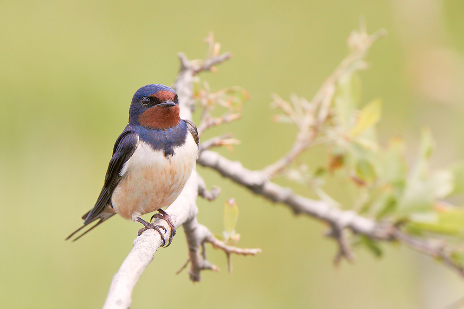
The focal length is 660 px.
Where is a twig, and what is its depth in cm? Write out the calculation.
Position in the image: (325, 98)
Edges: (271, 177), (382, 30)
Size in pixels = sqrt((382 - 271)^2 + (177 - 30)^2) = 184 px
True size ≈ 15.9 cm
Distance = focal length * true size / size in pixels = 660 * 15.9 / 184 = 57.0 cm
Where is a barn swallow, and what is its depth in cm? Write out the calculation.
Position in the image: (148, 161)
Edges: (75, 239), (174, 92)
Size in pixels = sqrt((174 - 75)^2 + (239 - 92)^2) = 177 px
True size ≈ 11.5 cm
Distance = focal length * true size / size in pixels = 660 * 11.5 / 177 = 42.9 cm
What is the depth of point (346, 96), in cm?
55.3
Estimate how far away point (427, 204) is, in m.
0.545
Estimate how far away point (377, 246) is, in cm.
61.3
